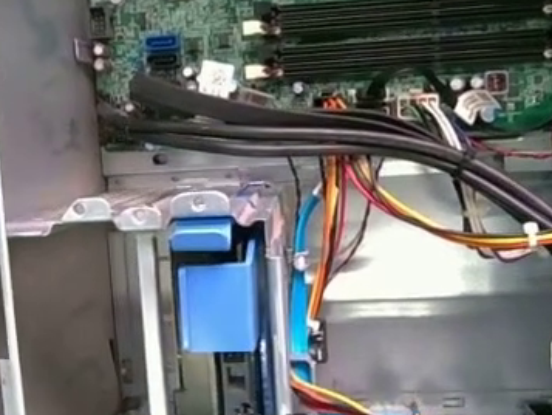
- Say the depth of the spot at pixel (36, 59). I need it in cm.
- 25.5 centimetres
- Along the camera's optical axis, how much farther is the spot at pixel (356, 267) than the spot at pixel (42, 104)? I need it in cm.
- 8.0 centimetres
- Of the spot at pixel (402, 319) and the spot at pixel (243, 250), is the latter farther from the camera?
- nope
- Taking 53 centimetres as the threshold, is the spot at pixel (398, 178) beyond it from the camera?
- nope
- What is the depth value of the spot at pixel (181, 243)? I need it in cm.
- 17.4 centimetres
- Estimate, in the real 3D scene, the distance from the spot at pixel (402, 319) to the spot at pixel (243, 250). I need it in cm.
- 18.0 centimetres
